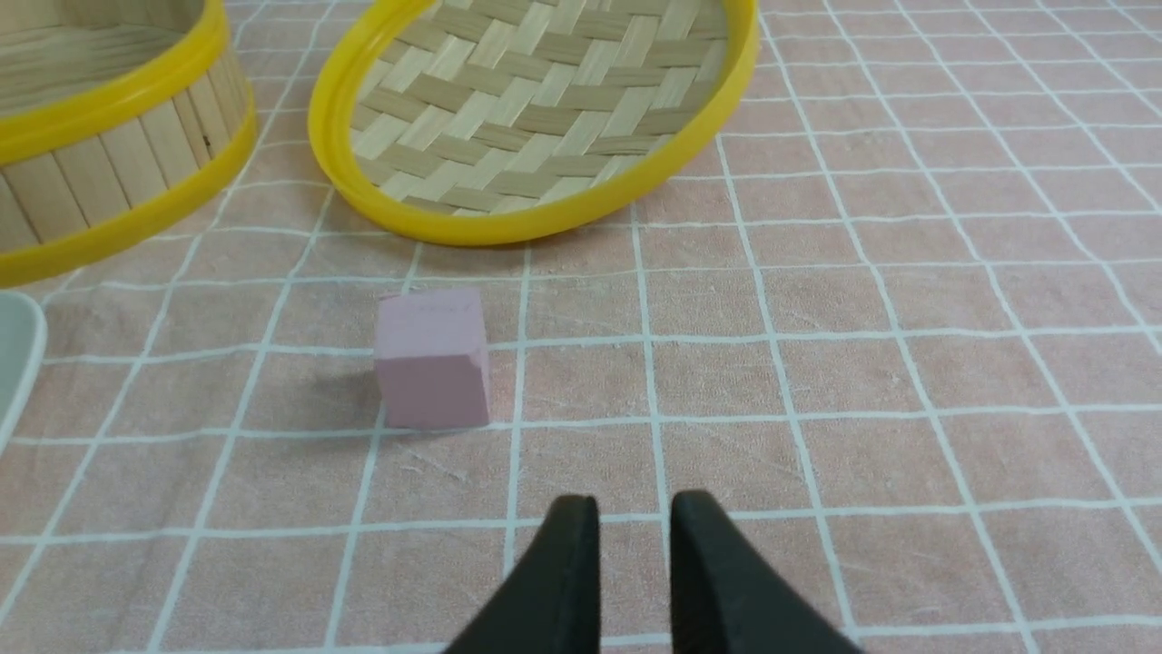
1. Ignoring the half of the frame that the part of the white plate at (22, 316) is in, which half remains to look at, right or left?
right
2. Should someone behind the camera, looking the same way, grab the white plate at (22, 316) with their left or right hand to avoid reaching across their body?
left
